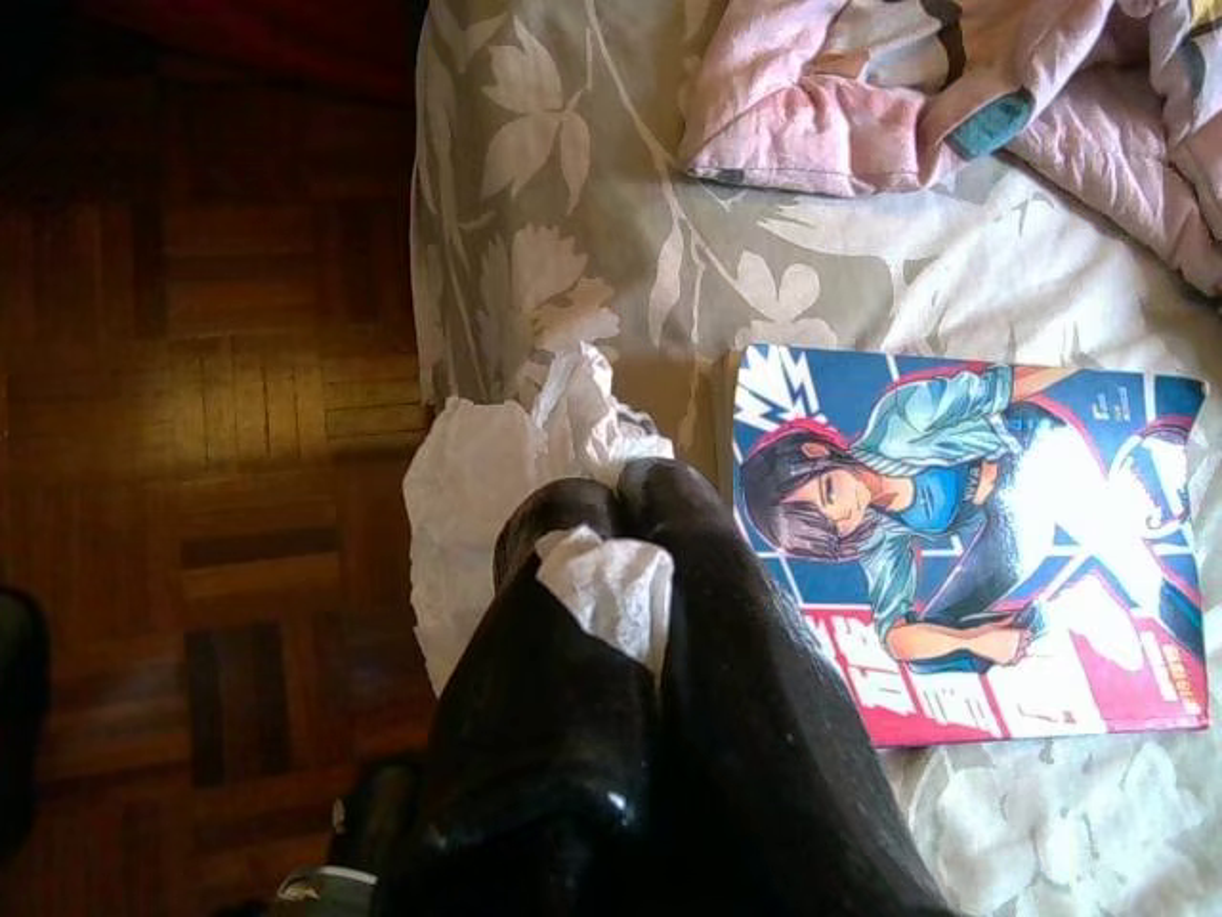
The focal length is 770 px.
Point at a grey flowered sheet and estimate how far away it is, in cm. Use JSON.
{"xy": [562, 230], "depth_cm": 33.0}
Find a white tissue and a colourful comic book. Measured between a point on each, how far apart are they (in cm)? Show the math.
White tissue: at (485, 457), depth ≈ 11.9 cm
Colourful comic book: at (974, 526), depth ≈ 31.3 cm
Gap in the image plane ≈ 17.4 cm
Depth gap = 31.3 - 11.9 = 19.4 cm
Straight-line distance = √(gap in the image plane² + depth gap²) = √(17.4² + 19.4²) = 26.1 cm
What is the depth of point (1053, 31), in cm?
30.5
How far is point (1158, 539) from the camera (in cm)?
33.2
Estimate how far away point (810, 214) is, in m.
0.324
